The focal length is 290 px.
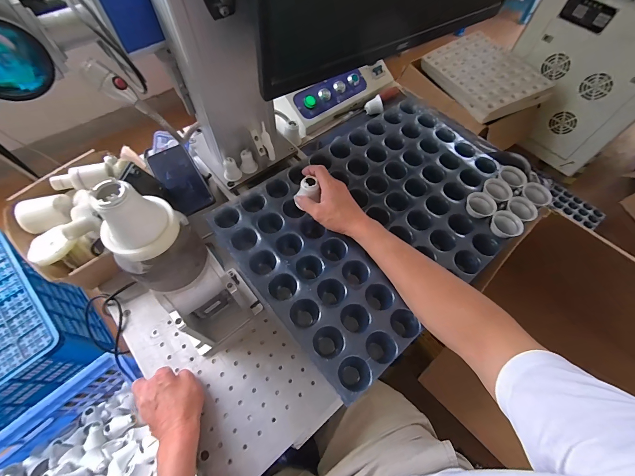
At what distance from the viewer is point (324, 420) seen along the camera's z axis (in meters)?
0.467

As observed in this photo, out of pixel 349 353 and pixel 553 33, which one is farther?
pixel 553 33

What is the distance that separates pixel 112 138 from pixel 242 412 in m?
1.617

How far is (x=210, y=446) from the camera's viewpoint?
405 mm

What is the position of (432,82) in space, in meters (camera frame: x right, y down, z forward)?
(0.642, -0.867, 1.622)

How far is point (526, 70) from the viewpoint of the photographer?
1495mm

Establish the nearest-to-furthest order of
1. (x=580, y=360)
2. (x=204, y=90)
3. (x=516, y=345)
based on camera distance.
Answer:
1. (x=516, y=345)
2. (x=204, y=90)
3. (x=580, y=360)

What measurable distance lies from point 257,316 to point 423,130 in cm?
52.4

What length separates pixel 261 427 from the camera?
16.46 inches

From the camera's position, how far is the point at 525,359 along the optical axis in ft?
1.007

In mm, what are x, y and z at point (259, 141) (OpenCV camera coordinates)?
(-108, -180, 542)

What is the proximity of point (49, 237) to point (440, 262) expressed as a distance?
2.148 feet

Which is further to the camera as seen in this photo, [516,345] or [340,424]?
[340,424]

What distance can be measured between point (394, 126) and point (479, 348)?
47.7 centimetres

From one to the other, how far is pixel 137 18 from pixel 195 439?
554 millimetres

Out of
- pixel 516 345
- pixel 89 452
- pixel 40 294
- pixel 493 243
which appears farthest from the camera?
pixel 40 294

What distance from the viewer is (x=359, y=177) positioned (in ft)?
1.895

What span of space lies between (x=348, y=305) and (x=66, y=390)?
862mm

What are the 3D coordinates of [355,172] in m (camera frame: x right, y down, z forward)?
(0.076, -0.131, 0.581)

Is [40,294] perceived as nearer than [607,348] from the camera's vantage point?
No

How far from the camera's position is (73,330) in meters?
1.073

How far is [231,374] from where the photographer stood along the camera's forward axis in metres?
0.451

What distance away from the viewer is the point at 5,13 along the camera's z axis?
1.073ft
